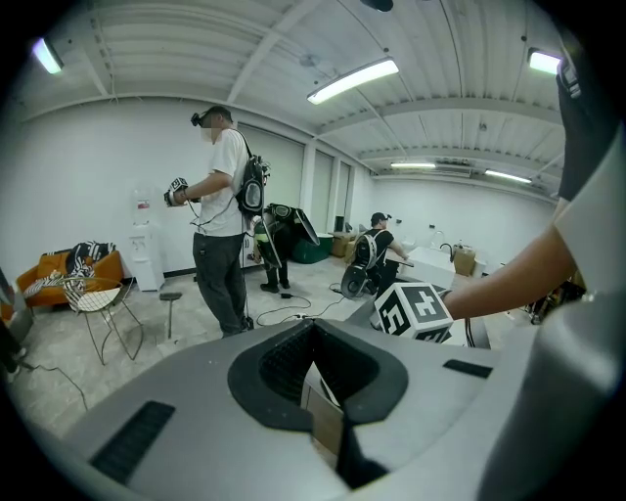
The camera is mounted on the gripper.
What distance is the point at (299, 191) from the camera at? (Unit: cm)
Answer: 328.7
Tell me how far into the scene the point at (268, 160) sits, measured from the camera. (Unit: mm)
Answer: 2616
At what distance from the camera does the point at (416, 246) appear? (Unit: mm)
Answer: 4155
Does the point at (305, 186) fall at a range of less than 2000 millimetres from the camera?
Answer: No.
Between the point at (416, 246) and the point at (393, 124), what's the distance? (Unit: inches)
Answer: 140.7
